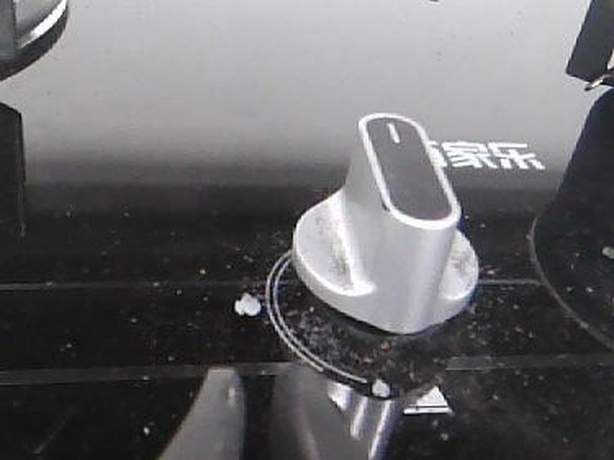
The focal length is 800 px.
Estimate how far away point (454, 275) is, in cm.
17.8
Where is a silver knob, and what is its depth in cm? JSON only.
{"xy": [383, 233], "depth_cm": 16.6}
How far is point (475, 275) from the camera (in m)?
0.183
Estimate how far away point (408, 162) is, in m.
0.177
